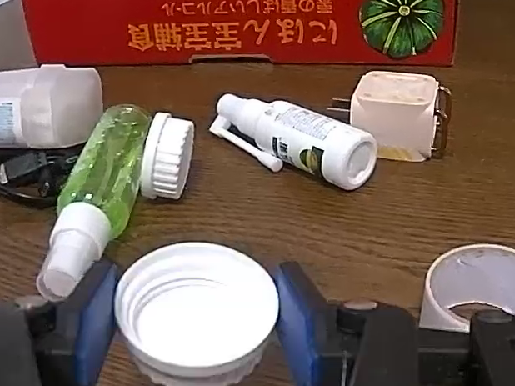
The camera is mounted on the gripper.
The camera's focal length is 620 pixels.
Question: Does `assert z(the white cap at (195, 312)) <= z(the tape roll at (488, 286))` pass, with z the distance along the camera's optical axis?
a: yes
b: no
Answer: a

Question: In the camera's view, should the gripper head right or left to get from the white nasal spray at (299, 141) to the tape roll at (488, 286)?
a: left
b: right
Answer: b

Question: From the camera's viewpoint, would 'go left of the white nasal spray at (299, 141)' be a good hint for finding the white cap at (195, 312)?
a: no
b: yes
Answer: b

Question: If a vertical line is drawn on the image halfway between the green spray bottle at (103, 178) and the tape roll at (488, 286), is the tape roll at (488, 286) to its right or left?
a: right
b: left
Answer: a

